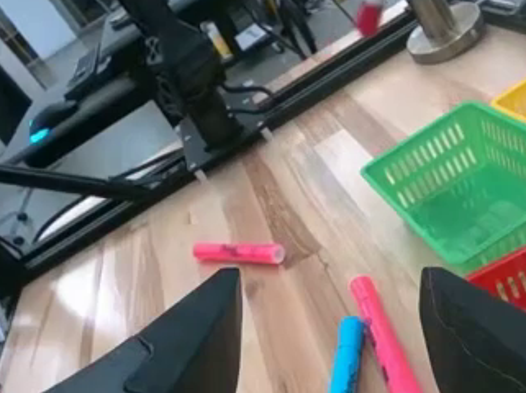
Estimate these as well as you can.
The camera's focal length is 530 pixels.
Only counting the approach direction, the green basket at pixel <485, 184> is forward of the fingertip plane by 32 cm.
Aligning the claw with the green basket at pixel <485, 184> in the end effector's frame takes 16 cm to the right and 9 cm down.
